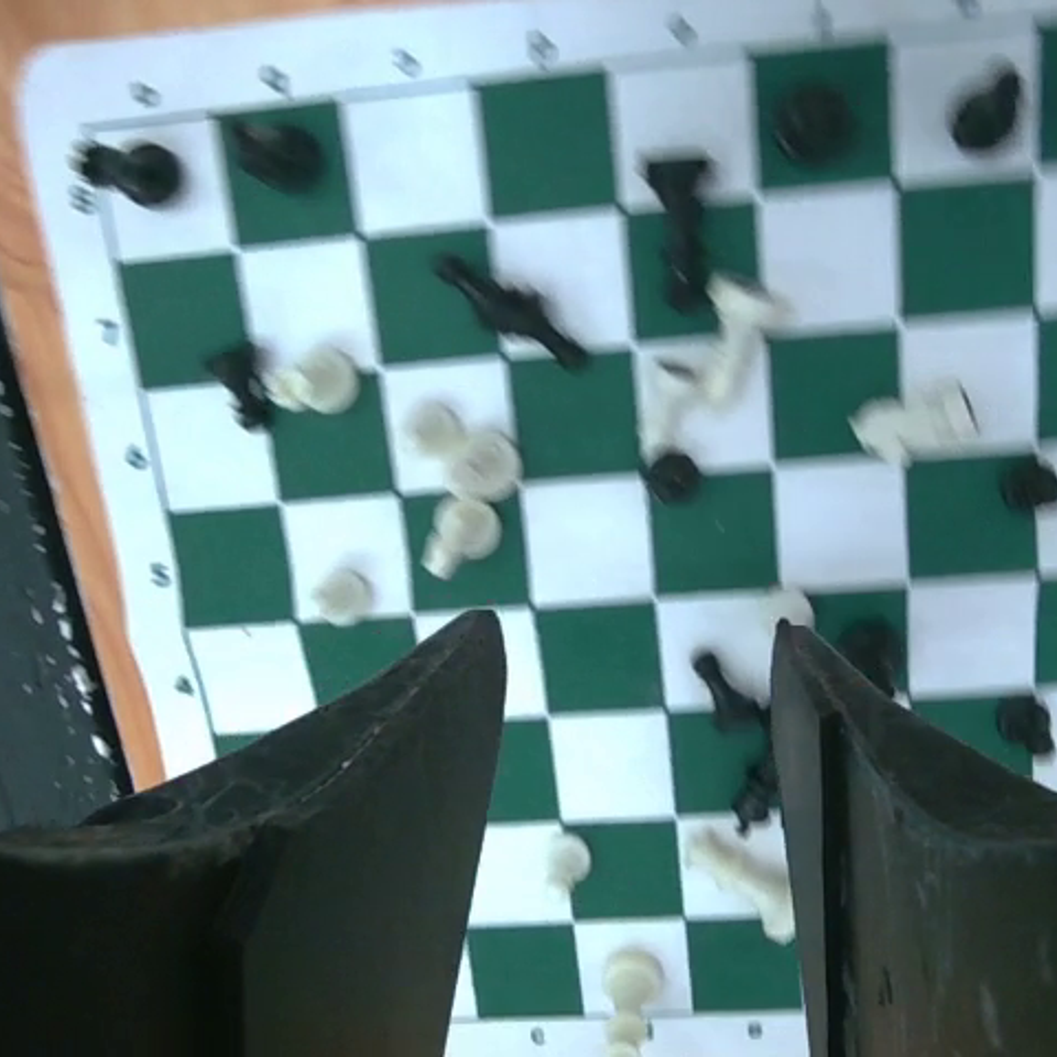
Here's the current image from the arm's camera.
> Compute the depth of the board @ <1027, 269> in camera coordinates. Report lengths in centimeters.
The board @ <1027, 269> sits about 25.5 centimeters away.
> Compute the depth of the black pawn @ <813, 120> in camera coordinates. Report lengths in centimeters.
The black pawn @ <813, 120> sits about 24.1 centimeters away.
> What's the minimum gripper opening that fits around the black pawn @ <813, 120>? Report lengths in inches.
Looks like 0.8 inches.
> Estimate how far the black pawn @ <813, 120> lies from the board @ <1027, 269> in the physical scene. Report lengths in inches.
~2.8 inches
